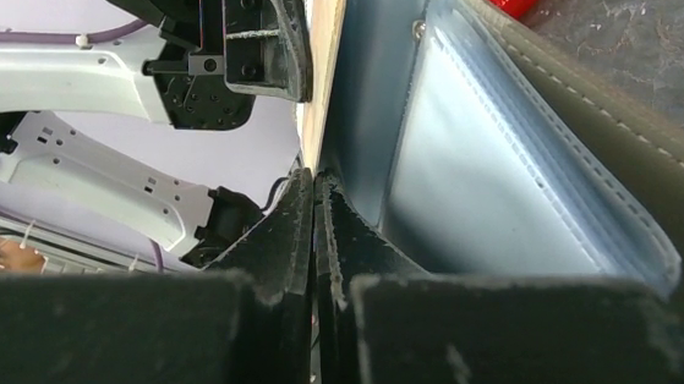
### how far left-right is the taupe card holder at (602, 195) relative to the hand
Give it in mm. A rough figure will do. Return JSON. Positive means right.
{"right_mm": 42}

